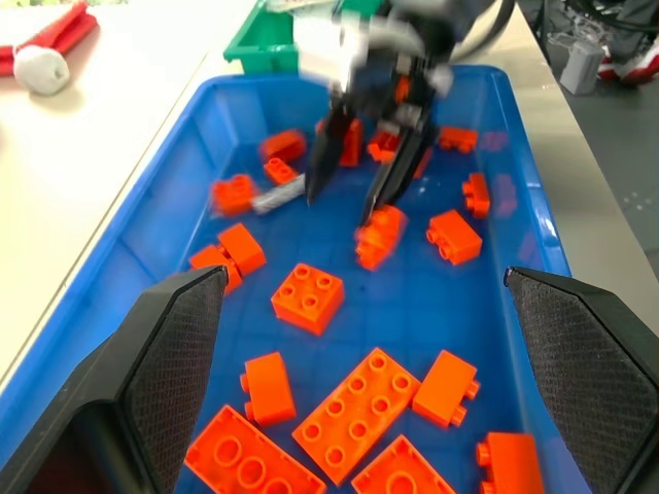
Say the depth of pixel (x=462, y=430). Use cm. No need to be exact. 18 centimeters.
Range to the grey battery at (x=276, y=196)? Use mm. 283 millimeters.
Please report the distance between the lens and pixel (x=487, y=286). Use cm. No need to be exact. 23 centimeters.
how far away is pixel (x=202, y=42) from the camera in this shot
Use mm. 511 millimeters.
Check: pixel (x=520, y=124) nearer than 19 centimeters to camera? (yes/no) No.
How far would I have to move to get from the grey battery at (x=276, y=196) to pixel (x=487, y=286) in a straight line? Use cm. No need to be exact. 15 centimeters.
